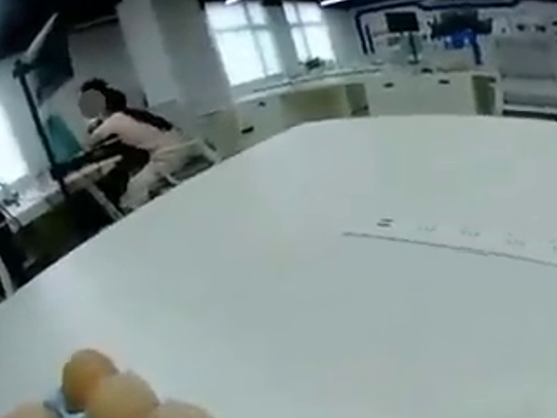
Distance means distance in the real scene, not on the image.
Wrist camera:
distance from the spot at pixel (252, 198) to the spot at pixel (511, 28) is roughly 705 centimetres
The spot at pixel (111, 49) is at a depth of 416 centimetres.
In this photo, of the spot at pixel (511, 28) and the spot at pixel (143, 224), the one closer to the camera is the spot at pixel (143, 224).
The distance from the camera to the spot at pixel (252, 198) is 52 centimetres.
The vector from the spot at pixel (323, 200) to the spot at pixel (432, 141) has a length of 30 centimetres.
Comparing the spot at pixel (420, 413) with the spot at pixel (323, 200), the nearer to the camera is the spot at pixel (420, 413).
